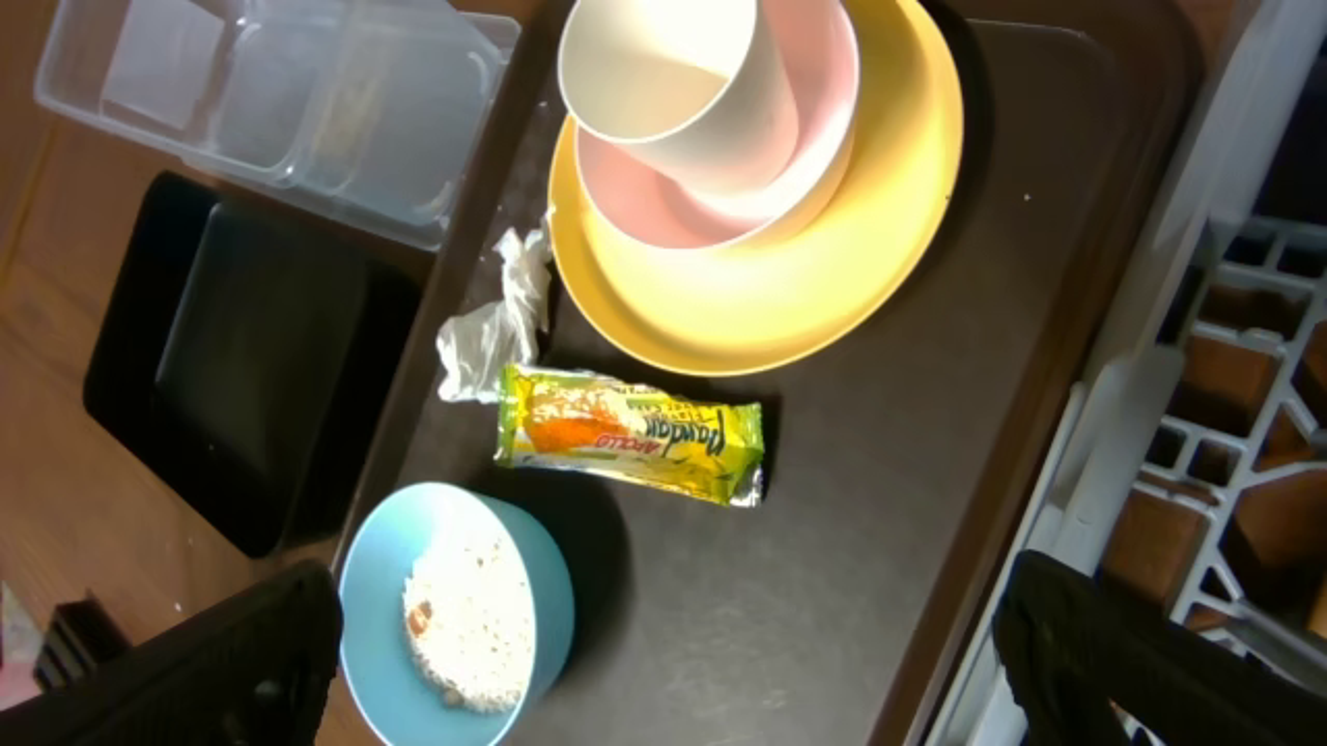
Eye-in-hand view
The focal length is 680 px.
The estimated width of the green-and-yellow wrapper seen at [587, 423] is 4.1 cm.
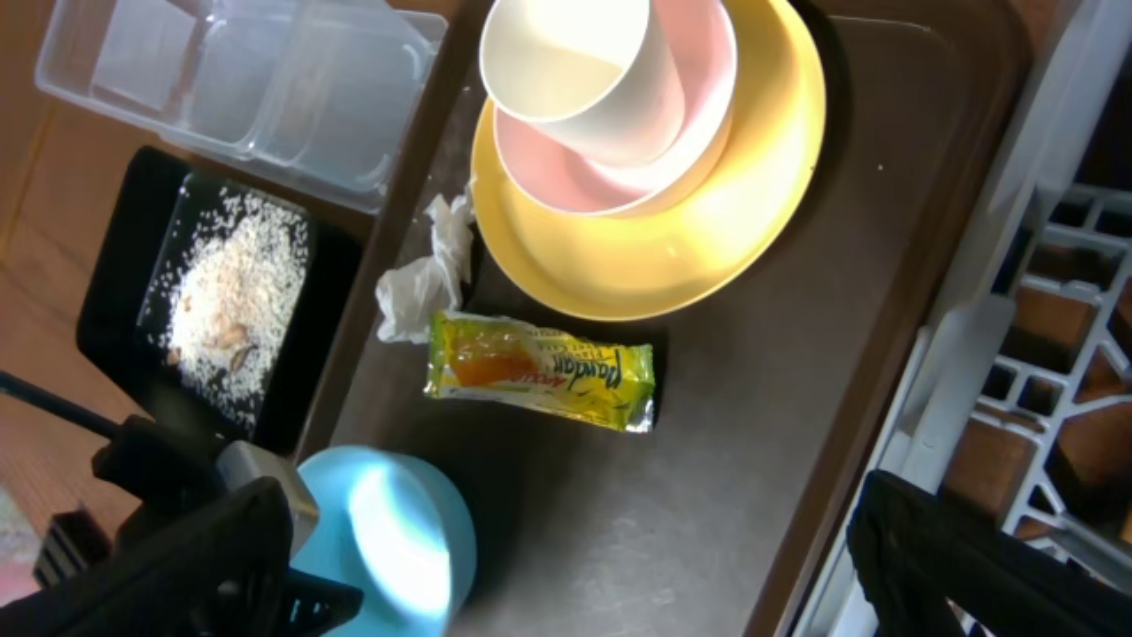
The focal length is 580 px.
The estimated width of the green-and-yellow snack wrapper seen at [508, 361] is 4.3 cm.
